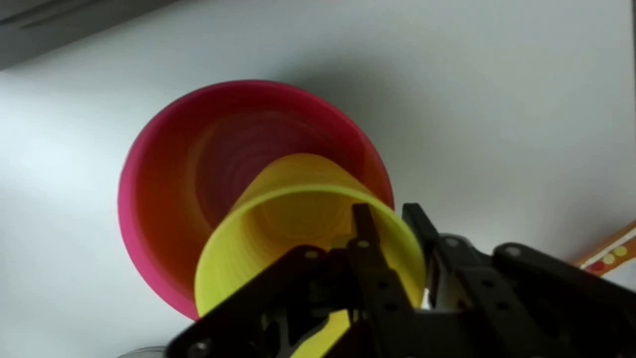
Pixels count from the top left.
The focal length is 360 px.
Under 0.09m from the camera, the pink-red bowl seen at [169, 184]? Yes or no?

No

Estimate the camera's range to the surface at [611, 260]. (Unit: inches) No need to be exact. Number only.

7

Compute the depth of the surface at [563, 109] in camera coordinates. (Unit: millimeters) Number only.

192

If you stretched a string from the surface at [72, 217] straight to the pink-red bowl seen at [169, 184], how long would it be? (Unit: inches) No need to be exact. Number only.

3

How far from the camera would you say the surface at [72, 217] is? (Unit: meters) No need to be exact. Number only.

0.22

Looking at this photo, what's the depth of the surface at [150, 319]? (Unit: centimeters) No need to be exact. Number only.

24

